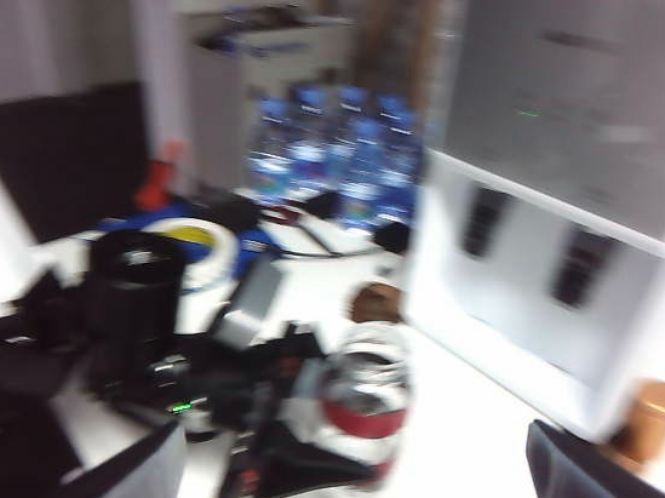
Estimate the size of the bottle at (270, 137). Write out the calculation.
Actual span ≈ 16.5 cm
Endpoints: (270, 98), (270, 205)
Span in the image = 205 - 98 = 107 px
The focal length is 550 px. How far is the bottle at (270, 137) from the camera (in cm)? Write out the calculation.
Depth = focal length · actual span / span in the image = 550 · 16.5 / 107 = 84.8 cm
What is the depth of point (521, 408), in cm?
56.9
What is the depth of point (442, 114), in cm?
51.0
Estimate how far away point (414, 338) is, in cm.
64.9
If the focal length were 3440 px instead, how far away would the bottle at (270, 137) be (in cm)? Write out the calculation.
Depth = focal length · actual span / span in the image = 3440 · 16.5 / 107 = 530.5 cm
